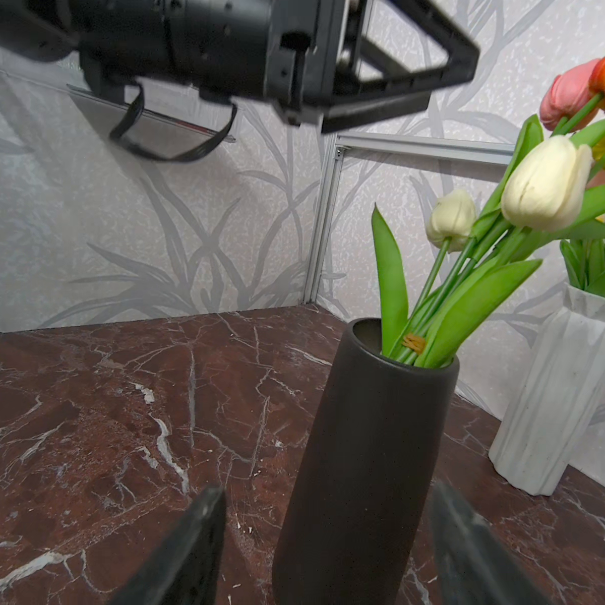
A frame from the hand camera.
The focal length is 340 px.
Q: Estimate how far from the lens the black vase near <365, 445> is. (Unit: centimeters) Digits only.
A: 19.2
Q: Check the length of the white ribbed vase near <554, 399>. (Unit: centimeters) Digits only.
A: 23.8
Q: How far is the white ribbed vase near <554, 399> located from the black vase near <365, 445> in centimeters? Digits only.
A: 31.5
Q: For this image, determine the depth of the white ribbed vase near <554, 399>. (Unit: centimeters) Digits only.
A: 39.1
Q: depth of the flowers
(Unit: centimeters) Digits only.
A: 16.7
